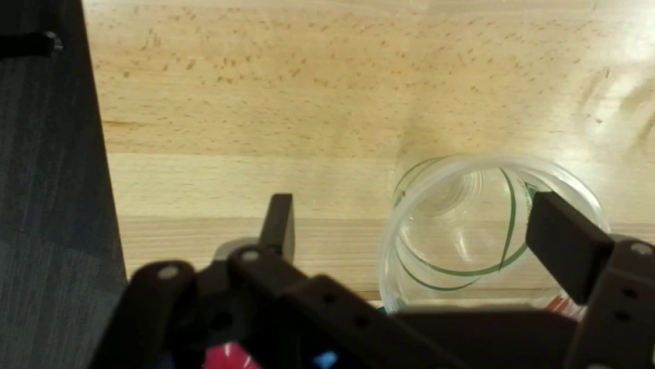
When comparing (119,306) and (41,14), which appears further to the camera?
(41,14)

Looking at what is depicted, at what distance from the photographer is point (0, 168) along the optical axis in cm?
125.2

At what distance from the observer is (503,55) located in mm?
248

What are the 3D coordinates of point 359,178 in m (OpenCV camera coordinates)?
(0.021, -0.004, 0.275)

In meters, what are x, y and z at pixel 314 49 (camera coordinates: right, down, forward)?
(-0.007, -0.079, 0.254)

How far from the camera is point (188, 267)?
10.8 cm

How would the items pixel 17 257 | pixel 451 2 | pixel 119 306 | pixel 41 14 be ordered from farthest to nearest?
pixel 17 257, pixel 41 14, pixel 451 2, pixel 119 306

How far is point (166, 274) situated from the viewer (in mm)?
103

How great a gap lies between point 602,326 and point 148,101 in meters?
0.26

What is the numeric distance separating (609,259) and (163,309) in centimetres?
11.0

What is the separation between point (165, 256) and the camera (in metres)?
0.30

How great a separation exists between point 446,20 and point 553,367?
0.22 metres

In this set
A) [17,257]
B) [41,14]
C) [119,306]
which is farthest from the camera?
[17,257]

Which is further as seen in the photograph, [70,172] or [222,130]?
[70,172]

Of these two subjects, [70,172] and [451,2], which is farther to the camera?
[70,172]

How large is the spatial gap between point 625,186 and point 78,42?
49.02 inches

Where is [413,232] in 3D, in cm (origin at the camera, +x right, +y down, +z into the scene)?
(5.8, 3.3, 28.4)

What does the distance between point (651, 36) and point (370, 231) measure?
0.20m

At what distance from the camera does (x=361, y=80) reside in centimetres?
25.8

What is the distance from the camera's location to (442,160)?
27.0cm

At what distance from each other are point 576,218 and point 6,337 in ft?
5.91

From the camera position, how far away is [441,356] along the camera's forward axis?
70mm

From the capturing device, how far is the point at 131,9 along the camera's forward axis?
0.25 m
